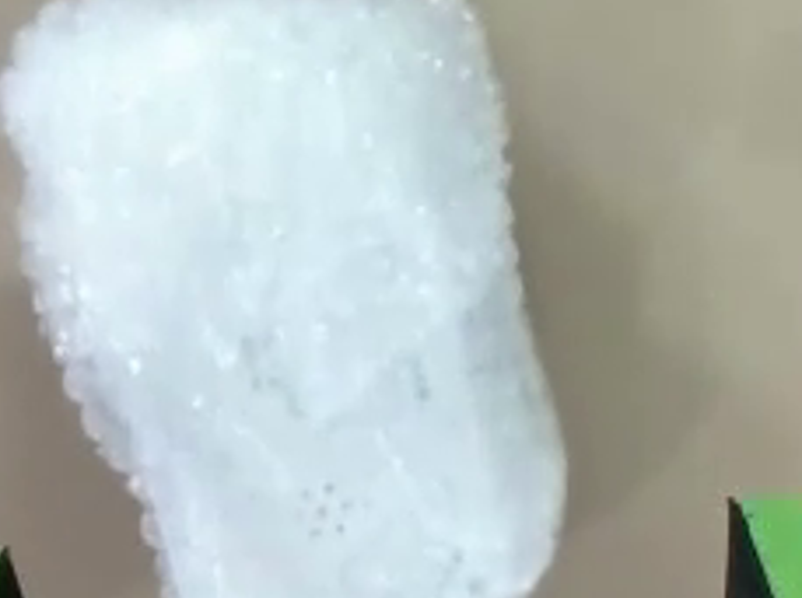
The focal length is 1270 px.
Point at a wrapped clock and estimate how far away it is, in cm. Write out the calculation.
Position in the image: (281, 302)
Edge pixels: (62, 373), (524, 293)
Size in the image = √((524 − 62)² + (373 − 293)²) = 469 px
Real size ≈ 9.2 cm
Distance = focal length × real size / size in the image = 1270 × 9.2 / 469 = 24.9 cm
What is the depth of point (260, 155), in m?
0.23
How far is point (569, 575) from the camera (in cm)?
30.7
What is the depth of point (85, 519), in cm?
30.8
